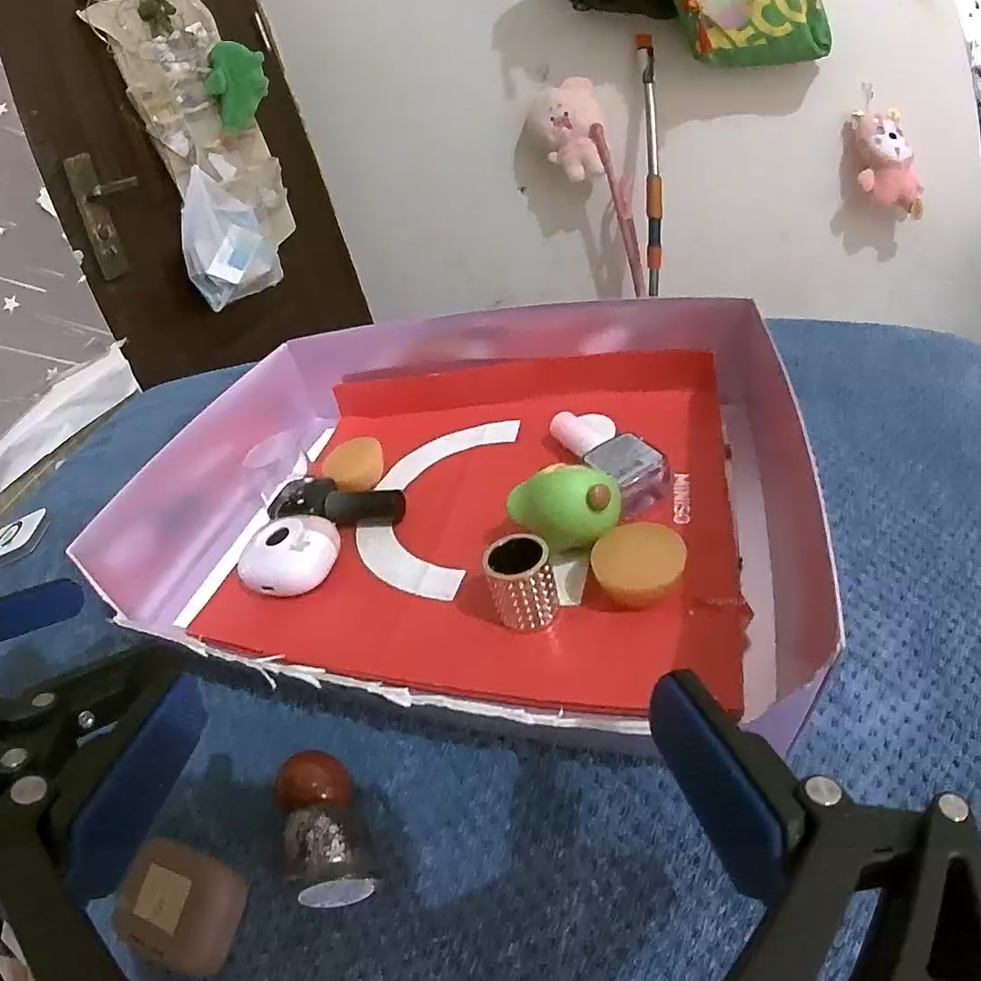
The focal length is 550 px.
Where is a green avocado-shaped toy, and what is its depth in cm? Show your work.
Pixel: (567, 505)
Edge pixels: (529, 531), (611, 478)
Size in pixels = sqrt((611 - 529)**2 + (531 - 478)**2) = 98 px
Physical size ~ 3.9 cm
Distance = focal length * physical size / size in pixels = 550 * 3.9 / 98 = 21.9 cm
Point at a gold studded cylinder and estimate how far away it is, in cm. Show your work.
Pixel: (518, 561)
Edge pixels: (510, 535), (531, 631)
Size in pixels = sqrt((531 - 510)**2 + (631 - 535)**2) = 98 px
Physical size ~ 3.8 cm
Distance = focal length * physical size / size in pixels = 550 * 3.8 / 98 = 21.3 cm
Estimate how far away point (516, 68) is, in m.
0.91
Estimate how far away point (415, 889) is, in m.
0.14
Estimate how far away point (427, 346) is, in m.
0.34
